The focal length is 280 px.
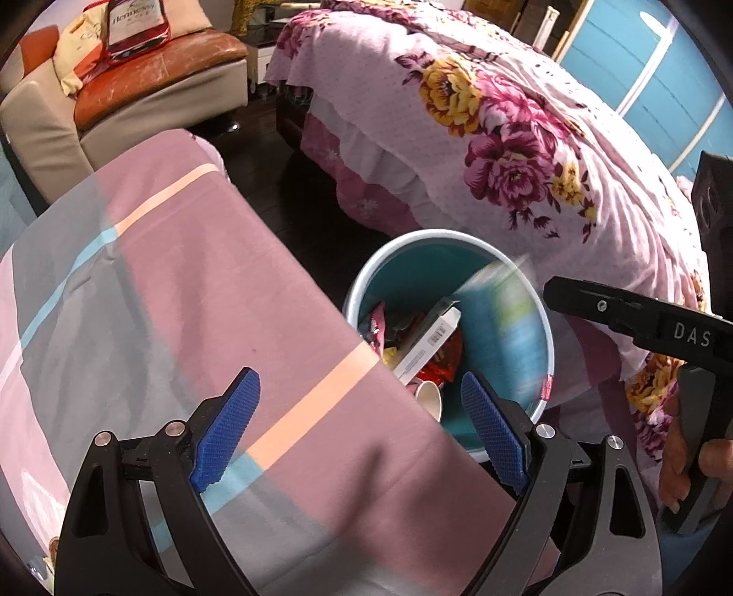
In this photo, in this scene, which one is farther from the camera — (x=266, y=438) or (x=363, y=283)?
(x=363, y=283)

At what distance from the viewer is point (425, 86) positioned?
0.30 metres

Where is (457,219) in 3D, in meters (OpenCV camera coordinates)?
(0.146, -0.116, 0.384)

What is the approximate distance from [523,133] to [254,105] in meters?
1.33

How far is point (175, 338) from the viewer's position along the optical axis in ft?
0.48

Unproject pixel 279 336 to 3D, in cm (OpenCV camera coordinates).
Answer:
(-4.7, 2.3, 16.1)

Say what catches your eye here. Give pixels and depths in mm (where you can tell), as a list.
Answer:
- bin [362,280]: 244 mm
- striped pink-and-grey cloth [161,298]: 154 mm
- paper cup [431,399]: 341 mm
- sofa [161,74]
- barcode [432,342]: 337 mm

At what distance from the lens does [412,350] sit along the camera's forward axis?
34.0cm

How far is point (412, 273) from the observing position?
337mm

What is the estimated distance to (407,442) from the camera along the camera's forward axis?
0.15 metres

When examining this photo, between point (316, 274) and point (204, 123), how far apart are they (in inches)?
32.49

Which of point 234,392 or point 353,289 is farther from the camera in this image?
point 353,289

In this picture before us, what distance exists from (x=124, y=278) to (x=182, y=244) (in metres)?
0.05

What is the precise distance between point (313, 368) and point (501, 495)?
6.26 inches

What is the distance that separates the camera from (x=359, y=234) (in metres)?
0.86

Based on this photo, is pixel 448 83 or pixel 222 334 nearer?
pixel 222 334

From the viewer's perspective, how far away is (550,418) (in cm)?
42.8

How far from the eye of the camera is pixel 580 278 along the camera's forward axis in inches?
10.44
